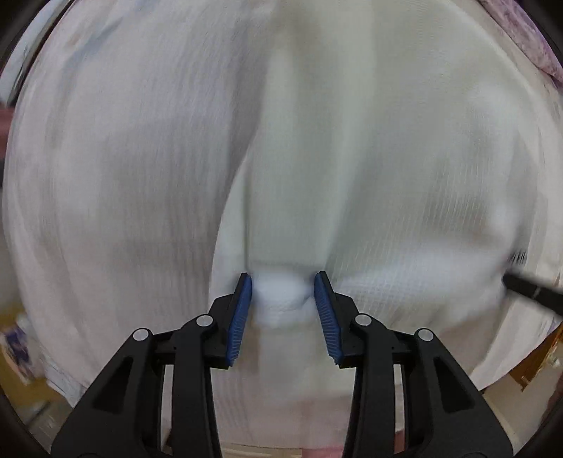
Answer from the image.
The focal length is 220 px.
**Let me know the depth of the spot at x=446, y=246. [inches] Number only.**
6.5

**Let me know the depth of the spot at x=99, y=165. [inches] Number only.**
6.1

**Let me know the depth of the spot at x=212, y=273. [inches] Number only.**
6.7

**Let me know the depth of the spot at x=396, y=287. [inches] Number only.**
6.7

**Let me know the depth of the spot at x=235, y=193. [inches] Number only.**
6.4

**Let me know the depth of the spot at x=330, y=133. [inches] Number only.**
6.0

